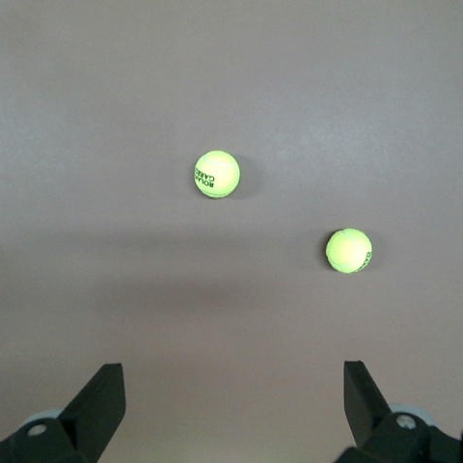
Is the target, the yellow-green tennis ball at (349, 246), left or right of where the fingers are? right
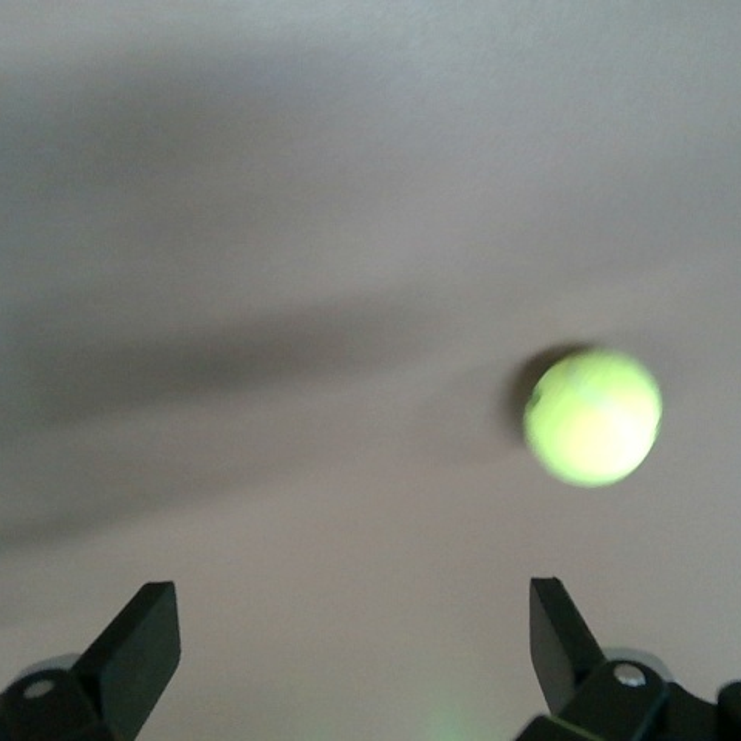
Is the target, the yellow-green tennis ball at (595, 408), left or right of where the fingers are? right
